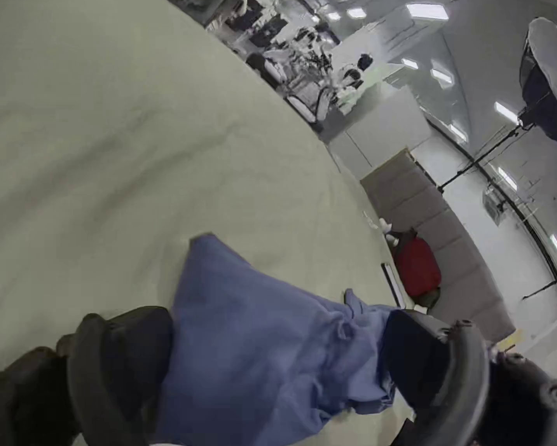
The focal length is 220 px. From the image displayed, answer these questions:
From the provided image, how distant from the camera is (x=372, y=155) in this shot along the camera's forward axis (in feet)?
10.457

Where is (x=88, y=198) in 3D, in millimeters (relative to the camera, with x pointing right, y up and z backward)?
(-117, 13, -103)

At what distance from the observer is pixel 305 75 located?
10.453ft

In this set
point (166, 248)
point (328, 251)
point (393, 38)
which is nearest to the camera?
point (166, 248)

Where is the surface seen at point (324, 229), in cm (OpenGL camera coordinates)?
(8.2, -1.1, -39.0)

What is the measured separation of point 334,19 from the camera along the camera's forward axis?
4.418 meters

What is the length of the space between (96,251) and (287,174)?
334mm

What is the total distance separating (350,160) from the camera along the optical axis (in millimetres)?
3282

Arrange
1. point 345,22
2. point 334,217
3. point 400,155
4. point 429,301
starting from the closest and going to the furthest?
point 334,217 → point 429,301 → point 400,155 → point 345,22

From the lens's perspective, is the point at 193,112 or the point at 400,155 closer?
the point at 193,112

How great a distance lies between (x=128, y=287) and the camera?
4.02 inches

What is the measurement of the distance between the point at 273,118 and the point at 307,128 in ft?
1.352

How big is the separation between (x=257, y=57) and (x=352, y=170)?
2.380 m

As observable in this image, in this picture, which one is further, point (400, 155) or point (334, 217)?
point (400, 155)

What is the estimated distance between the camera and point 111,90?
15.1 cm

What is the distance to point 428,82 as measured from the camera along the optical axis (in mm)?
4901

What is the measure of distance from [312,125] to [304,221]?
2.798 m

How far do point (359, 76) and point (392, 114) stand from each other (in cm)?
80.0

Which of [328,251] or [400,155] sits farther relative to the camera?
[400,155]

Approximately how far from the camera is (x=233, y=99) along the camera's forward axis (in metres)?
0.389

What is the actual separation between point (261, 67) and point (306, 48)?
2.537 feet

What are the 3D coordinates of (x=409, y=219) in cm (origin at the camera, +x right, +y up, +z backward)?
(63.0, 1.2, -95.1)

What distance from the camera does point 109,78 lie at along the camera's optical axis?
6.00 inches
